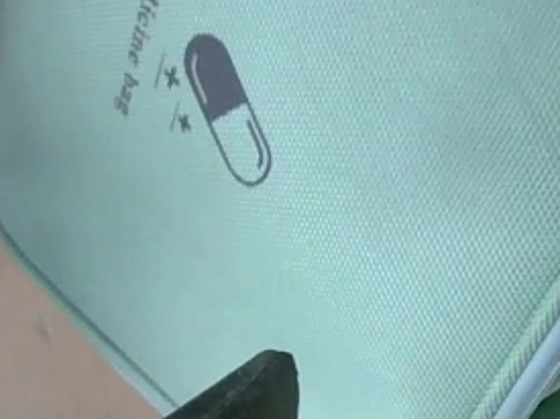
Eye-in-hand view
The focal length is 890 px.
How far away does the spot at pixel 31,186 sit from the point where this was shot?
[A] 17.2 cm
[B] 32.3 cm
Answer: B
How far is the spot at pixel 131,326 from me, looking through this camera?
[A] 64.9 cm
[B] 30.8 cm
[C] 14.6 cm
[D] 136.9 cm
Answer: B
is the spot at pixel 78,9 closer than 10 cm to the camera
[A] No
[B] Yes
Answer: A
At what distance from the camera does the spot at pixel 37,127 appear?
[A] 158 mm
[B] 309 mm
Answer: B
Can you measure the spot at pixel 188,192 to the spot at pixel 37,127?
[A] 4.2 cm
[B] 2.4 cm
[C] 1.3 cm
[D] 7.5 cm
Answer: D
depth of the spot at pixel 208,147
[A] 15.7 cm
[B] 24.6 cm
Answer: B
